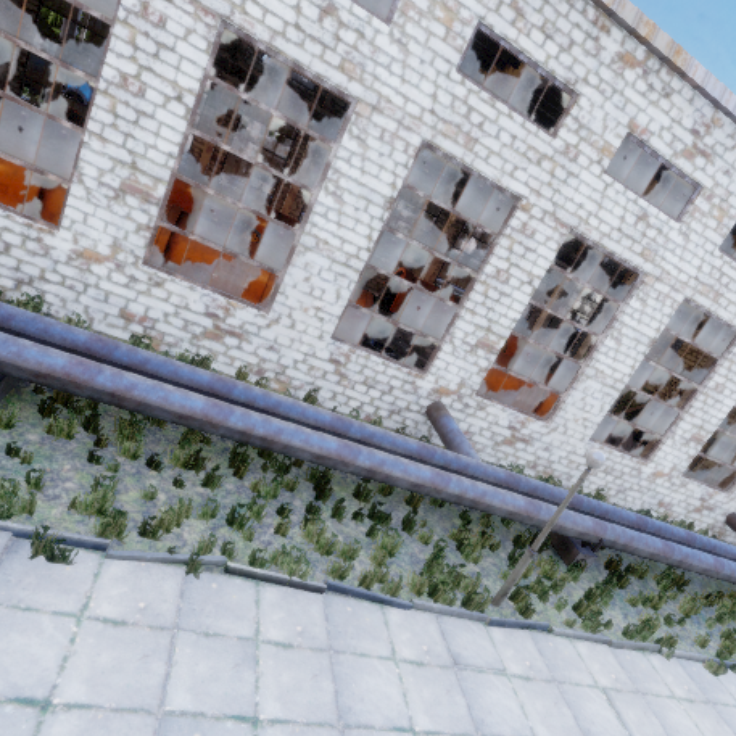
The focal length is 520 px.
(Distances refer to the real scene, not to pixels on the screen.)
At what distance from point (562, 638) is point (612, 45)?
12.6 meters

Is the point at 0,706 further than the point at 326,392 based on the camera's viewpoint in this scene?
No

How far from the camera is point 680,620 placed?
11415 mm

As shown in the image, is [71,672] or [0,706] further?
[71,672]

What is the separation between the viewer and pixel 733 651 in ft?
36.6

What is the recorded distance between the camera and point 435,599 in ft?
27.9

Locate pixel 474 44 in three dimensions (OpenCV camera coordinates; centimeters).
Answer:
(373, -1113, 1806)

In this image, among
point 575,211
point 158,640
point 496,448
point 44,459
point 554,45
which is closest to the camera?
point 158,640

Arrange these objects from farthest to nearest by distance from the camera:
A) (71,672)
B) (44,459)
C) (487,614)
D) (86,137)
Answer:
(86,137) → (487,614) → (44,459) → (71,672)

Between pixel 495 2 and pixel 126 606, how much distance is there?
12.7 meters

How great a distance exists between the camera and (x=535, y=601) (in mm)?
9104

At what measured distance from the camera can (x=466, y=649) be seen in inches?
306

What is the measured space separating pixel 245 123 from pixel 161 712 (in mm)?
36109

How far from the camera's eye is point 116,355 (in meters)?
9.02

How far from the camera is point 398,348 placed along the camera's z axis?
21.8 m

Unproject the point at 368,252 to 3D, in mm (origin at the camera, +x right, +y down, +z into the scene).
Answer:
(42, -2736, 12456)

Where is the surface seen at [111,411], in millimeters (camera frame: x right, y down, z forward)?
(-4557, 809, 9567)

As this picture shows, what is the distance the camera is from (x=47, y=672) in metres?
5.17

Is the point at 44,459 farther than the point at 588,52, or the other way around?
the point at 588,52

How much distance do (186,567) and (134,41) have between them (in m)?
9.52

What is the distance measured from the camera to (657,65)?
11.9m

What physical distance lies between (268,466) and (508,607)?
17.2 ft

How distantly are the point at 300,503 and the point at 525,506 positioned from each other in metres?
4.80
